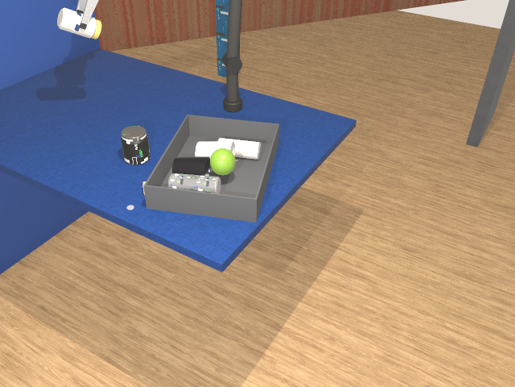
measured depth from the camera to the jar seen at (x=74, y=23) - 147cm
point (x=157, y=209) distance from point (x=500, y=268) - 167cm
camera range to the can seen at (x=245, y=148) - 154cm
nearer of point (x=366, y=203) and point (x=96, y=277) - Point (x=96, y=277)
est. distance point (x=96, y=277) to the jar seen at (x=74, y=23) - 114cm
